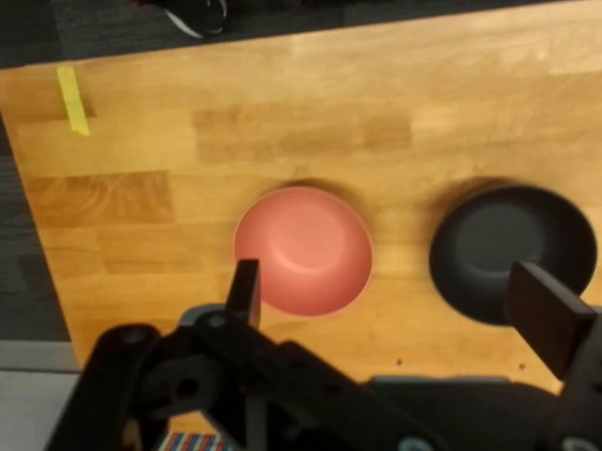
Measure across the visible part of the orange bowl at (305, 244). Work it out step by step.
Physical size ≈ 18.1 cm
Opposite edges: (269, 192), (342, 308)
Apparent size = √((342 − 269)² + (308 − 192)²) = 137 px
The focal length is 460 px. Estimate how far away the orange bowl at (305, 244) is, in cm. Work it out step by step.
Distance = focal length × physical size ÷ apparent size = 460 × 18.1 ÷ 137 = 60.8 cm
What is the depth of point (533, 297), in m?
0.14
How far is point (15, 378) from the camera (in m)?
1.98
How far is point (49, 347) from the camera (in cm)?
191.5
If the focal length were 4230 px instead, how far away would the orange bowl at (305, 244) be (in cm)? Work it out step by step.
Distance = focal length × physical size ÷ apparent size = 4230 × 18.1 ÷ 137 = 558.9 cm
